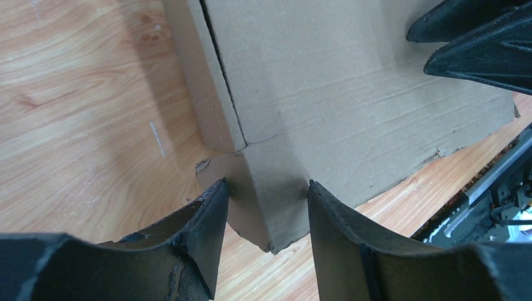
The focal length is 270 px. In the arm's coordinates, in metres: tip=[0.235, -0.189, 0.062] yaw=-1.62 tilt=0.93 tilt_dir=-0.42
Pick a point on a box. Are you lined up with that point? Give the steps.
Box: at (322, 108)
Where the gripper would land, going straight down: (268, 184)
Error right in the picture ≈ 0.028 m
Error up in the picture ≈ 0.042 m
Picture right, in the arm's axes = (cos(yaw), sin(yaw)) = (cos(-1.62), sin(-1.62)) = (-0.049, -0.999)
Picture up, in the arm's axes = (-sin(yaw), cos(yaw)) = (0.999, -0.049)
Move = error right * picture right + error up * picture up = 0.028 * (-0.049, -0.999) + 0.042 * (0.999, -0.049) = (0.041, -0.030) m
New position = tip + move = (0.235, -0.189) + (0.041, -0.030) = (0.276, -0.219) m
Length of the move = sqrt(0.041^2 + (-0.030)^2) = 0.051 m
Lined up (within 0.02 m)? 0.051 >= 0.02, so no
